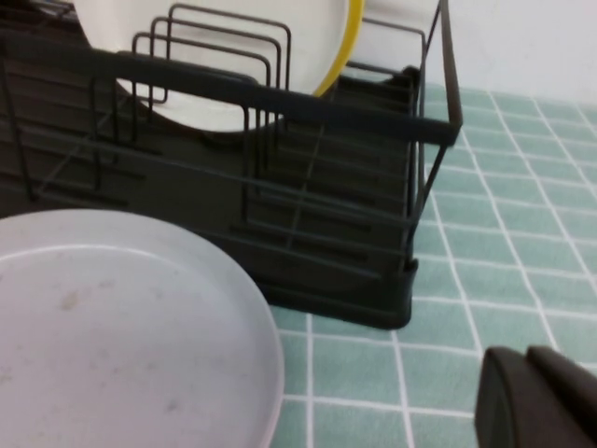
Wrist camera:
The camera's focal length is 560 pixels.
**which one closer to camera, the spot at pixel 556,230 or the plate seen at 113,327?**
the plate seen at 113,327

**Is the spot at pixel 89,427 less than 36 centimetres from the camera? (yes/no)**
yes

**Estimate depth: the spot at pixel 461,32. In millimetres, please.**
approx. 560 millimetres

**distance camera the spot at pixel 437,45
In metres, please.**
approx. 0.555 metres

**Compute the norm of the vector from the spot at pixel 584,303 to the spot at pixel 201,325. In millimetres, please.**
approx. 249 millimetres

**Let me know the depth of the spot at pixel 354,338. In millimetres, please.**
approx. 323 millimetres

